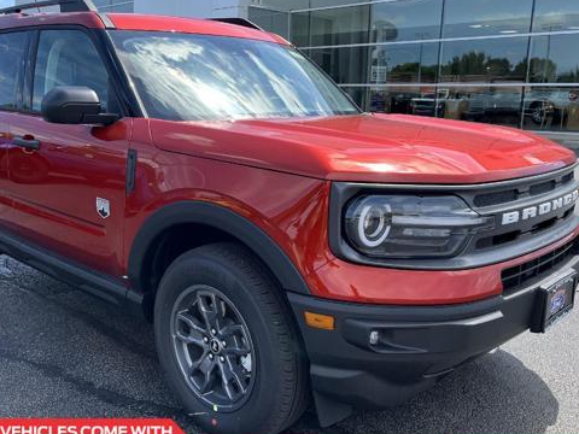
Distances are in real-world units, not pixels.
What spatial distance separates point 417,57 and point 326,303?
56.3 ft

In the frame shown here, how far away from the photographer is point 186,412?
9.19ft

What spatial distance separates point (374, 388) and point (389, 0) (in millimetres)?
18083

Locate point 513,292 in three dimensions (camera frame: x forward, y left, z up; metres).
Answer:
(2.39, -0.87, -0.29)

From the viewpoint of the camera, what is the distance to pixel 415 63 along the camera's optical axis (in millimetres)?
18219

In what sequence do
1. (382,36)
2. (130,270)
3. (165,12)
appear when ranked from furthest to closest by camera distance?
(165,12)
(382,36)
(130,270)

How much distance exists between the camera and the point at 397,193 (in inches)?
86.0

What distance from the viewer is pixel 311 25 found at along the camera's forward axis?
823 inches

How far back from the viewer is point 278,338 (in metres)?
2.31

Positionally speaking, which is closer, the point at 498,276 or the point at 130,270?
the point at 498,276

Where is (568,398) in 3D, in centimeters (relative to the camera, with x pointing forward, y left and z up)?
(319, -144, -94)

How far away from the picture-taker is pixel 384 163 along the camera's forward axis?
87.0 inches

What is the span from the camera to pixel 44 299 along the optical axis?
438cm

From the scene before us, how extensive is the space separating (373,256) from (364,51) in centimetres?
1828

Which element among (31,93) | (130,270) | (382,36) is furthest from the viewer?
(382,36)

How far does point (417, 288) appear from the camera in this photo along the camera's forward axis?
2.16 metres

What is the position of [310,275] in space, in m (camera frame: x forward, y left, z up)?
(2.20, -0.08, -0.21)

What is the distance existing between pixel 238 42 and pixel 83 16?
911 mm

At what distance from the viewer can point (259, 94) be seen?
3299mm

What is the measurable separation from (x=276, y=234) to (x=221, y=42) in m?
1.72

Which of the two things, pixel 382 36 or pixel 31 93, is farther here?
pixel 382 36

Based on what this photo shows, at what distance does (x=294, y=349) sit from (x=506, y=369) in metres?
1.70

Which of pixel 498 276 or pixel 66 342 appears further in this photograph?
pixel 66 342
